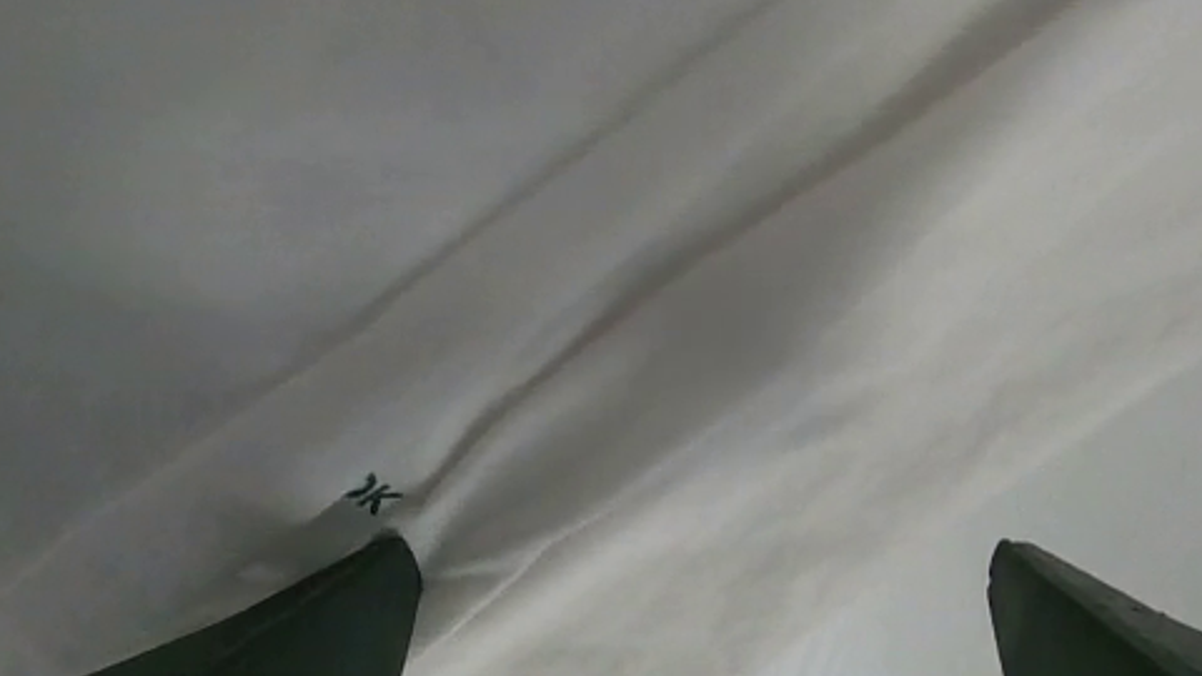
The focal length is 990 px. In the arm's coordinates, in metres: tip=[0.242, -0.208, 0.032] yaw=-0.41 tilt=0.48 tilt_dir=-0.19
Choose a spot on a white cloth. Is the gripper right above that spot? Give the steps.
White cloth: at (982, 141)
Going straight down, the gripper lands at: (640, 496)
Gap right in the image ~ 0.055 m
Gap up in the image ~ 0.050 m
Image right, in the arm's axes = (cos(yaw), sin(yaw)) = (cos(-0.41), sin(-0.41)) = (0.917, -0.399)
Image up, in the arm's axes = (-sin(yaw), cos(yaw)) = (0.399, 0.917)
Move = gap right * image right + gap up * image up = 0.055 * (0.917, -0.399) + 0.050 * (0.399, 0.917) = (0.070, 0.024) m
New position = tip + move = (0.242, -0.208) + (0.070, 0.024) = (0.312, -0.184) m
Length of the move = sqrt(0.070**2 + 0.024**2) = 0.074 m
Lined up (within 0.02 m)? 0.074 >= 0.02, so no
